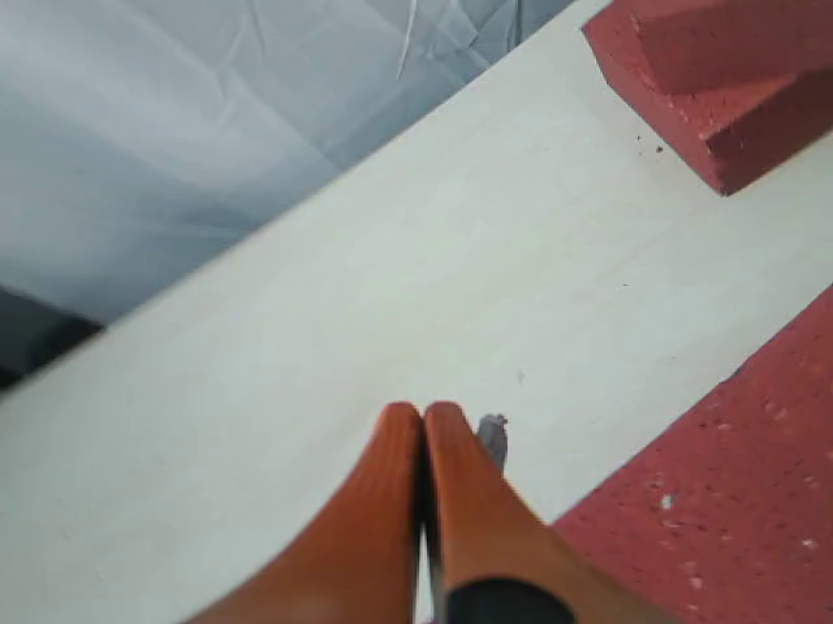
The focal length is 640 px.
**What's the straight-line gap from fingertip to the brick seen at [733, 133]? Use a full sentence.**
The gap between the jaw tips and the brick seen at [733, 133] is about 24.6 cm.

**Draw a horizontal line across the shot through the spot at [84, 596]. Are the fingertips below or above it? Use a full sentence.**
The fingertips appear above the spot at [84, 596] in the shot.

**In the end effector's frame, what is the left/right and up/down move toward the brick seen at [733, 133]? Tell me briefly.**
Go 14.3 cm right and 3.3 cm up.

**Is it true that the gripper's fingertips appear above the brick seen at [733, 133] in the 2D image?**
No.

